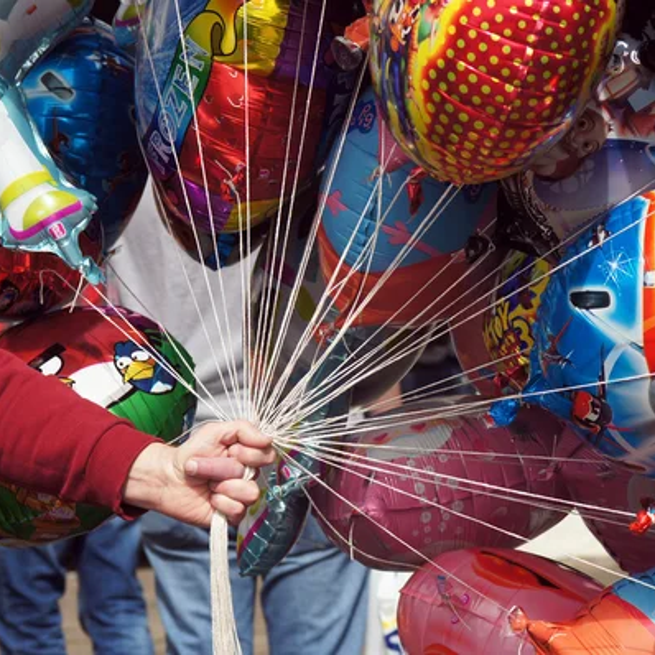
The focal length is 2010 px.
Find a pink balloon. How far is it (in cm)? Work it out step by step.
Location: (440, 489)
Endpoints: (318, 515), (555, 463)
Size in the image = √((555 − 318)² + (515 − 463)²) = 243 px
Real size ≈ 39.5 cm
Distance from the camera = focal length × real size ÷ size in the image = 2010 × 39.5 ÷ 243 = 326.7 cm
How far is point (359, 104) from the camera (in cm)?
310.8
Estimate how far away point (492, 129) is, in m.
2.700
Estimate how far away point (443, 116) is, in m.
2.716
